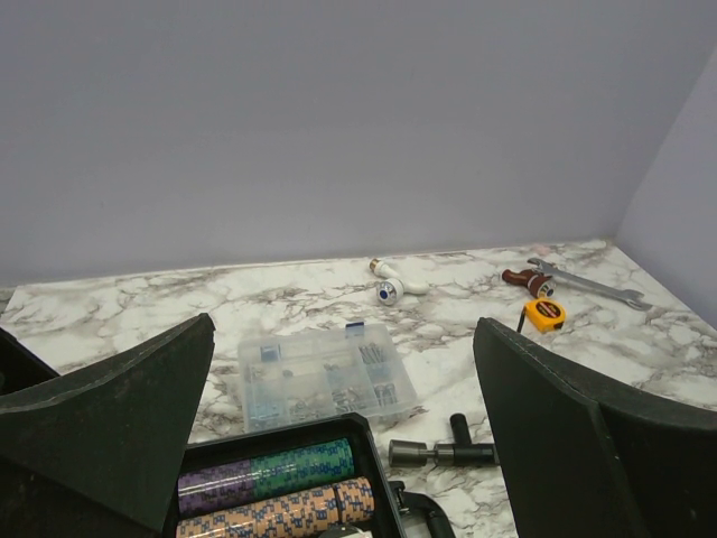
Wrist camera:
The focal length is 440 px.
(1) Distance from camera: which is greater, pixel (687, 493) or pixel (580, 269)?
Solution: pixel (580, 269)
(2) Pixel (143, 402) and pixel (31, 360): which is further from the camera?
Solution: pixel (31, 360)
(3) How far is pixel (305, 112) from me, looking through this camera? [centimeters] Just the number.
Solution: 61.9
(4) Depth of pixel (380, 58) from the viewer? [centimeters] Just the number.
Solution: 59.8
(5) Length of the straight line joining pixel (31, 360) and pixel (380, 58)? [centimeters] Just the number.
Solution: 52.8
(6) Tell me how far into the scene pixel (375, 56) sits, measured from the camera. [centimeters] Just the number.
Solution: 59.6
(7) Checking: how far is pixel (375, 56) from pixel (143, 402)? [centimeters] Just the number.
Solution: 59.6
